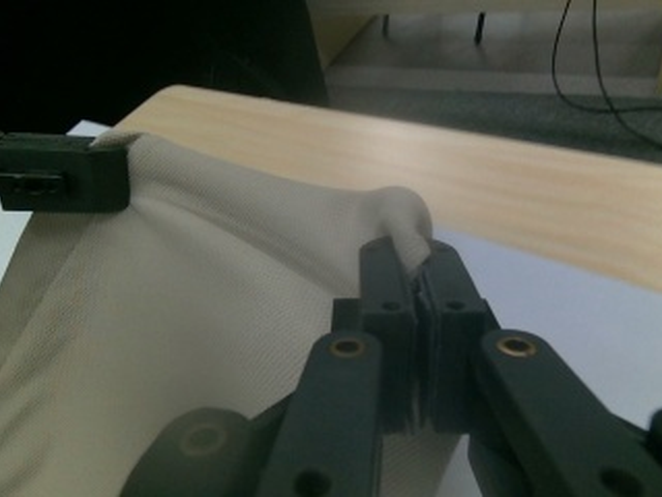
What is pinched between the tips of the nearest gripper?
beige fabric
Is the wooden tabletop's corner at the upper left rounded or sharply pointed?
rounded
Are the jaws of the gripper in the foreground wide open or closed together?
closed together
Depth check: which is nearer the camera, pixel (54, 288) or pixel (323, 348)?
pixel (323, 348)
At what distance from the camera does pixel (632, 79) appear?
47.4 in
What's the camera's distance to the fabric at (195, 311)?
6.5 in
